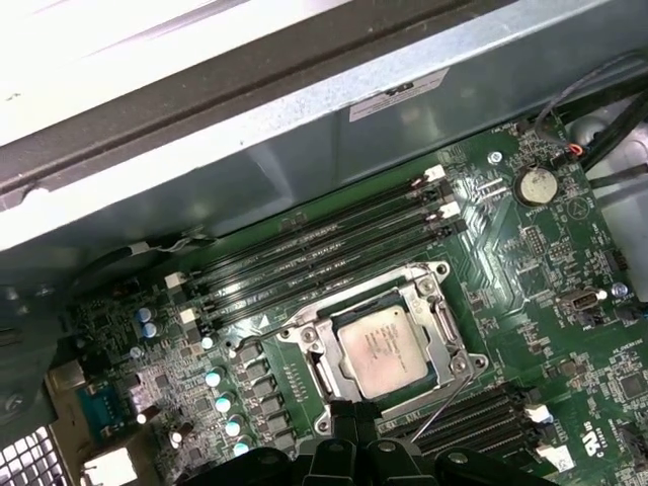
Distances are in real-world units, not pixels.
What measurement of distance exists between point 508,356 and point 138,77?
283 millimetres

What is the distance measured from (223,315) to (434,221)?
128mm

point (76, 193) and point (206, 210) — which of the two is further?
point (206, 210)

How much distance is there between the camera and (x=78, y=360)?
202 millimetres

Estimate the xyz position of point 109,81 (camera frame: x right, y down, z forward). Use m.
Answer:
(-0.137, -0.108, 0.256)

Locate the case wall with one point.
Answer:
(305,133)

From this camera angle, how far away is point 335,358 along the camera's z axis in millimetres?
216

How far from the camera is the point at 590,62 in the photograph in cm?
17.4

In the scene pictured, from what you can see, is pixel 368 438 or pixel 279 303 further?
pixel 279 303

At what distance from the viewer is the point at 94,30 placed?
258 millimetres

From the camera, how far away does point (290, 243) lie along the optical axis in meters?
0.23

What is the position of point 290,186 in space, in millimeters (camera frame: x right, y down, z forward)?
(-15, -28, 183)

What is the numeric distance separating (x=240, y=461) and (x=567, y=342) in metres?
0.20

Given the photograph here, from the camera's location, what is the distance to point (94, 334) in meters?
0.23

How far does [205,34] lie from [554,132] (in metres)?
0.22

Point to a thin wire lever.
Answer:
(444,405)

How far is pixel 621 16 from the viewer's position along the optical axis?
128 mm

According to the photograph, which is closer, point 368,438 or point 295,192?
point 368,438

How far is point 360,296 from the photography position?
0.22m
